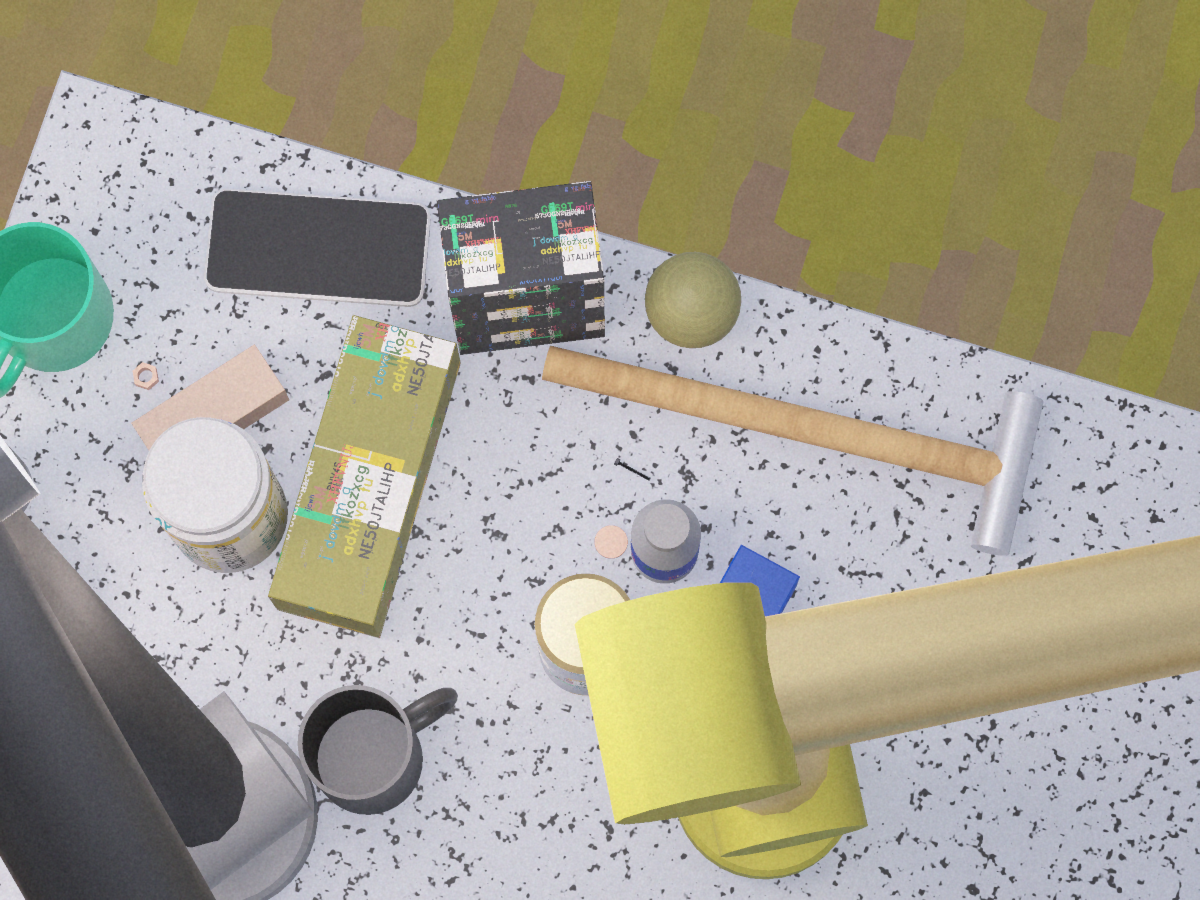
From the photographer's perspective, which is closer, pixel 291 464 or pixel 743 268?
pixel 291 464

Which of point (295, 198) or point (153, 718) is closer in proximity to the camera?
point (153, 718)

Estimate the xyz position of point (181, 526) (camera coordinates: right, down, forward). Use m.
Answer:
(-0.269, 0.049, 2.075)

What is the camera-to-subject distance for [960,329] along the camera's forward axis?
3.002 meters

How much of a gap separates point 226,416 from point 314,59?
36.05 inches

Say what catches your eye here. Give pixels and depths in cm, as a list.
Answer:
- nut [140, 370]: 224.4 cm
- jar [215, 494]: 207.8 cm

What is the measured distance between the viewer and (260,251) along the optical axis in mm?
2258

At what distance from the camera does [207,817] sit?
6.518ft

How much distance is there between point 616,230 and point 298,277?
0.805 metres

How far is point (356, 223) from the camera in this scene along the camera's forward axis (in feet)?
7.419

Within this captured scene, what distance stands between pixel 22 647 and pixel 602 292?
2.456 ft

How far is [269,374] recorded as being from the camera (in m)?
2.215

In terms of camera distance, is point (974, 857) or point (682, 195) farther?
point (682, 195)

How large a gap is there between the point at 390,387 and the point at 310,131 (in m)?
0.910

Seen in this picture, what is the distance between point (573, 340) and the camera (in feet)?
7.383

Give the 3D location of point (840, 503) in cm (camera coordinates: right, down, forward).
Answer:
(16.6, 3.7, 222.9)

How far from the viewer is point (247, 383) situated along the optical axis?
87.15 inches

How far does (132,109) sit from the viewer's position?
90.04 inches
